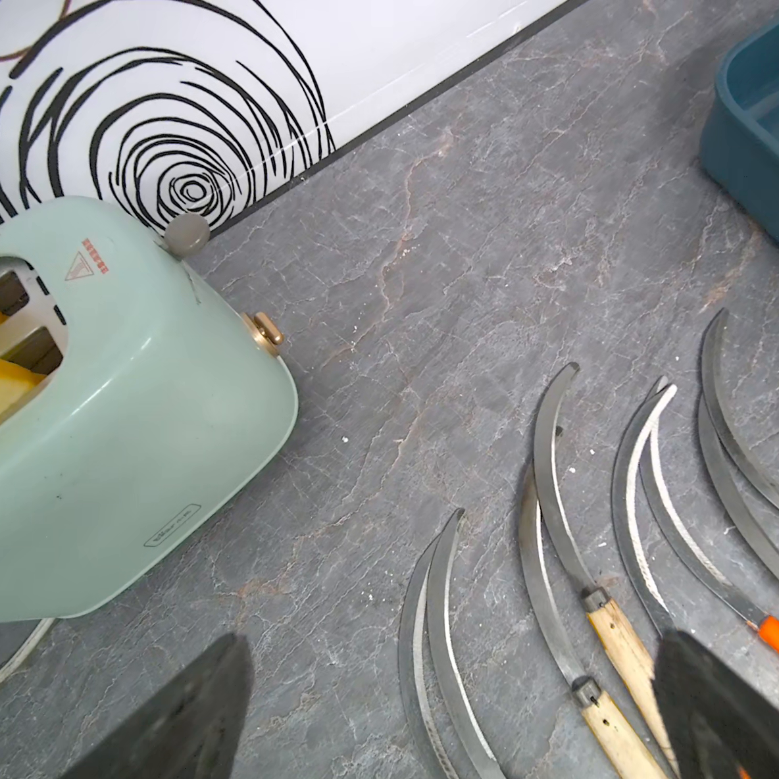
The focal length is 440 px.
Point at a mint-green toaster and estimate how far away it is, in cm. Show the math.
Pixel: (160, 415)
Opposite edges: (3, 621), (165, 243)
Size in the image = √((165 − 3)² + (621 − 243)²) = 411 px
Actual size ≈ 22.7 cm
Depth = focal length × actual size ÷ size in the image = 440 × 22.7 ÷ 411 = 24.3 cm
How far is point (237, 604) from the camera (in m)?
0.320
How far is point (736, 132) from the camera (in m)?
0.337
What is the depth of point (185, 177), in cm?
41.1
